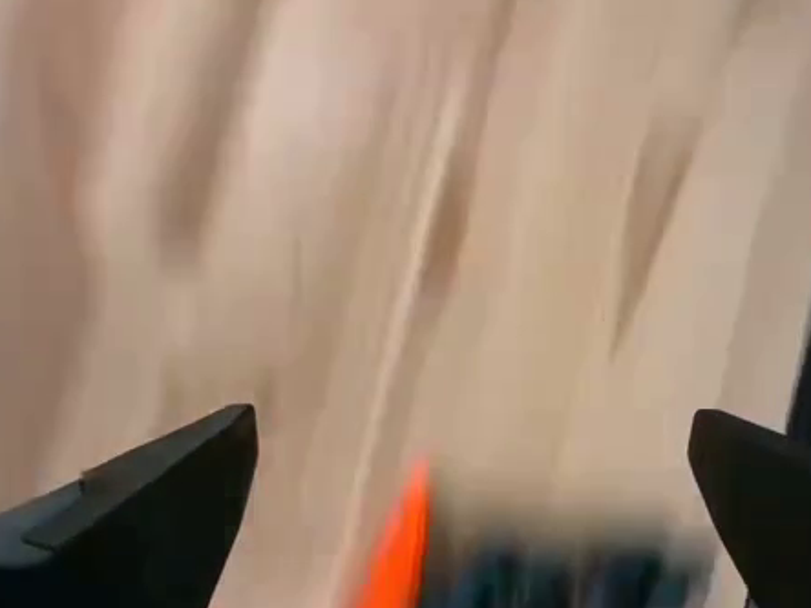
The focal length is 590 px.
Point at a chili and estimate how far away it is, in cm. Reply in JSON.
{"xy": [395, 566], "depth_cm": 26.0}
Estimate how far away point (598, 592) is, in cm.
29.4
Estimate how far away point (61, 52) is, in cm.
20.9
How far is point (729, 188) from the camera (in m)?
0.311
